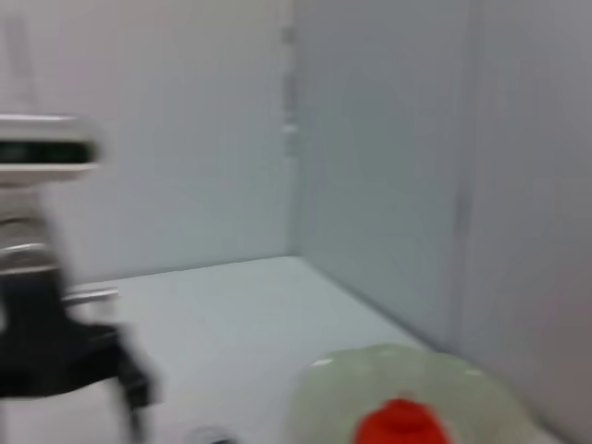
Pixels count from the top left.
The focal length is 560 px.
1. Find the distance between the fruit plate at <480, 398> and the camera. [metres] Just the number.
0.560
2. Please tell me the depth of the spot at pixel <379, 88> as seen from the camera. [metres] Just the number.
0.738
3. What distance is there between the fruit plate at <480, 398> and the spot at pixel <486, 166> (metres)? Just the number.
0.240
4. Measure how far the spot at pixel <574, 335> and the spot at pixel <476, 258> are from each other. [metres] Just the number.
0.135
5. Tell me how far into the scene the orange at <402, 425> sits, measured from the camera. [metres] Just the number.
0.479
